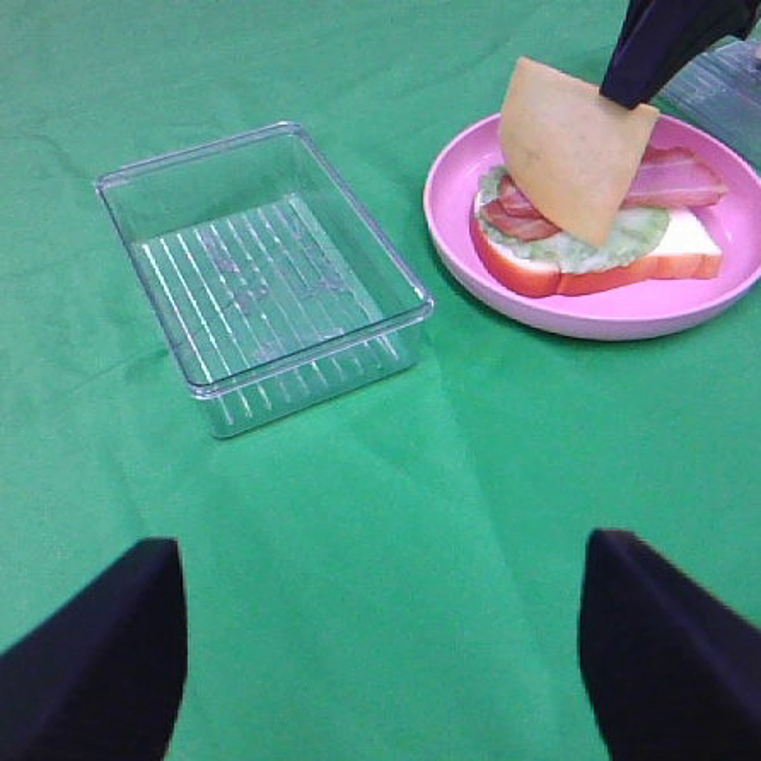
Operator: Need depth of the plate seen at (587,307) from the camera. A rough figure will do.
Robot: The camera's distance to the plate seen at (587,307) comes out to 0.49 m.
Operator: Side offset from my fingertips to the plate seen at (587,307)? A rough figure will do.
Robot: The left-right offset of the plate seen at (587,307) with respect to the end effector is 0.13 m right.
